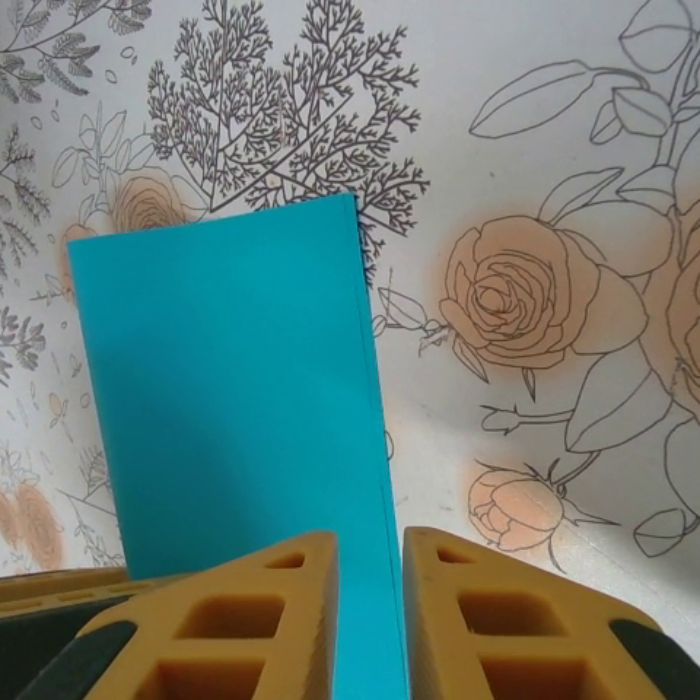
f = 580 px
the blue paper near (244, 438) lateral offset from jaws ... left: 3.0 cm
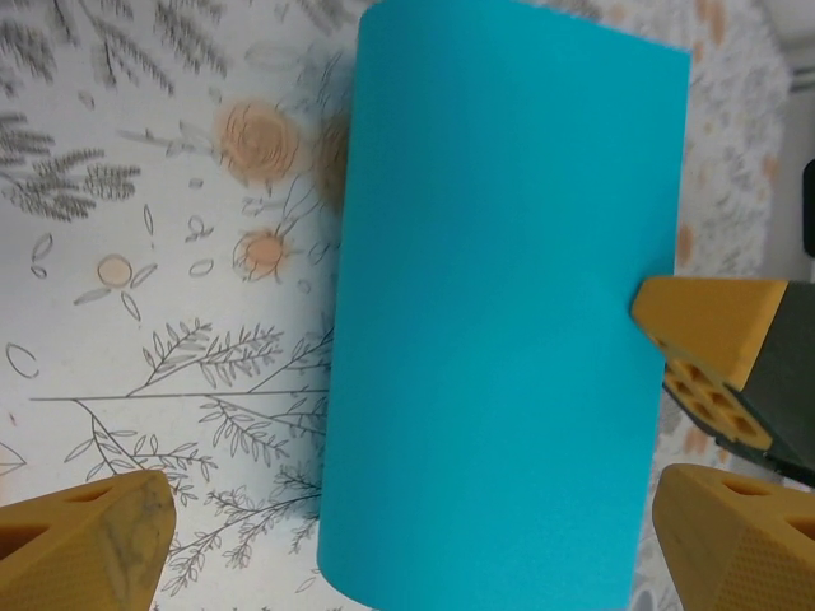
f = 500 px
the turquoise paper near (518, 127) lateral offset from jaws ... right: 3.2 cm
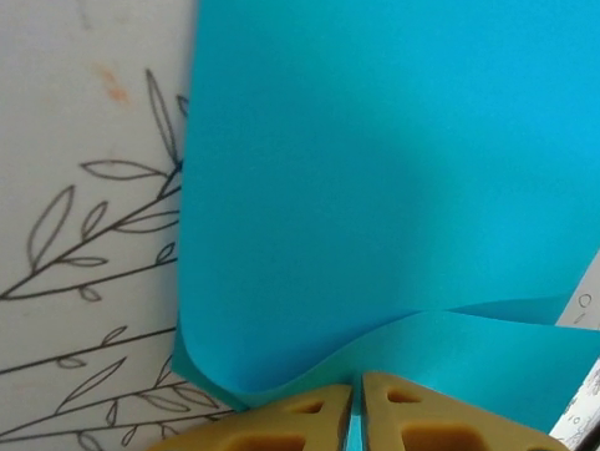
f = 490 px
the turquoise sheet near (436, 102) lateral offset from jaws ... right: 1.2 cm
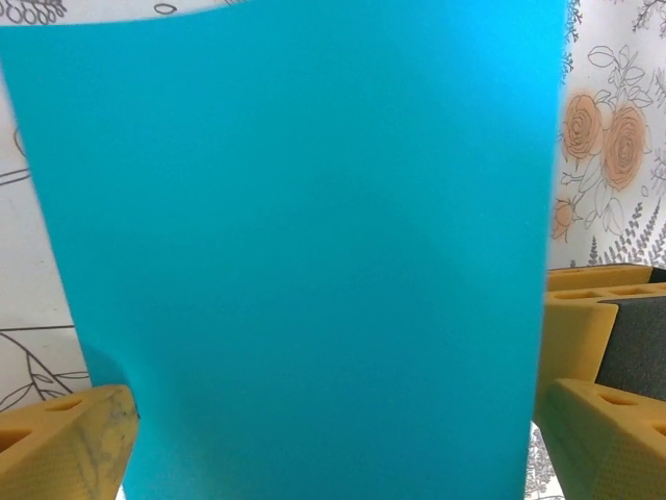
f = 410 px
the turquoise paper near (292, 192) lateral offset from jaws ... left: 1.0 cm
